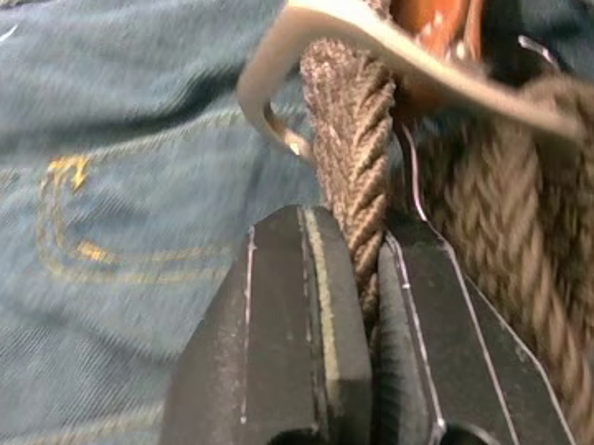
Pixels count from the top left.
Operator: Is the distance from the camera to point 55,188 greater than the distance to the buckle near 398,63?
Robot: Yes
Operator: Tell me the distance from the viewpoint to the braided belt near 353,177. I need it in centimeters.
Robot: 7.9
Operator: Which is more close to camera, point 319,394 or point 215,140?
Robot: point 319,394
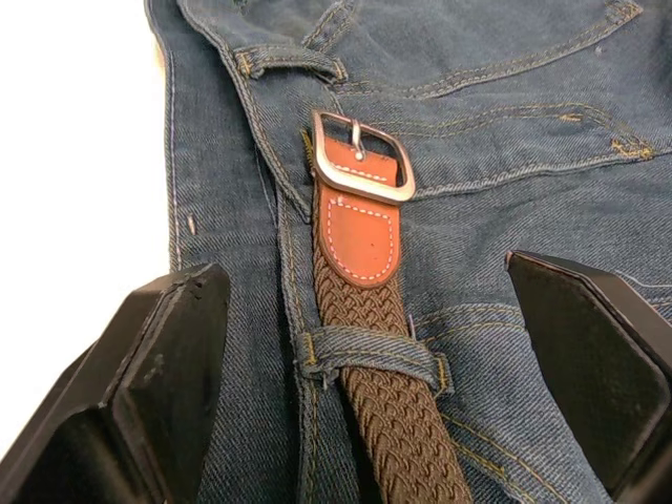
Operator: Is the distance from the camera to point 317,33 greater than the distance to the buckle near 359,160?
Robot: Yes
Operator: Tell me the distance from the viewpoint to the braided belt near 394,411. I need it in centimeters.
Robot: 9.7
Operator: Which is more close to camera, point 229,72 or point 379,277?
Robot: point 379,277
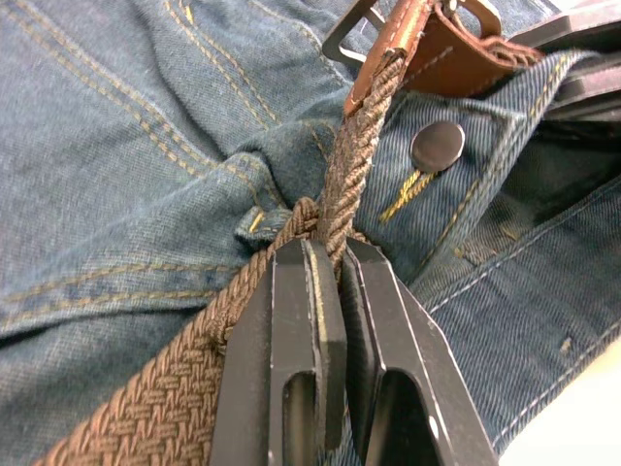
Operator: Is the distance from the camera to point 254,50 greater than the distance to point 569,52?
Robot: Yes
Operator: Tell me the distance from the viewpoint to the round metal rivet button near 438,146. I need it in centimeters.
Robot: 10.4
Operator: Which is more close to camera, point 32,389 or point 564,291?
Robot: point 32,389
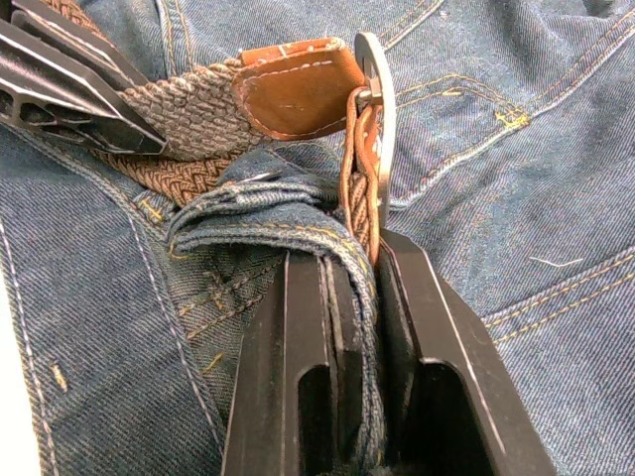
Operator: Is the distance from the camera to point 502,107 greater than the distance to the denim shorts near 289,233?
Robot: Yes
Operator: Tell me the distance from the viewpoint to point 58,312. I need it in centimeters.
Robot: 10.4
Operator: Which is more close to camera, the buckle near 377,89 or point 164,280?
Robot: buckle near 377,89
